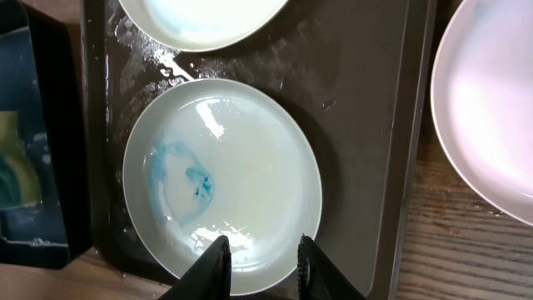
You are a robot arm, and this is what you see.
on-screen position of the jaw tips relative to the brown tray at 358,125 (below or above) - Below.
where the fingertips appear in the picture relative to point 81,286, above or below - Above.
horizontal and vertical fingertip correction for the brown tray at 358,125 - 2.8 inches to the right, 0.1 inches up.
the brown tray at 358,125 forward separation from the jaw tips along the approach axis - 4.8 inches.
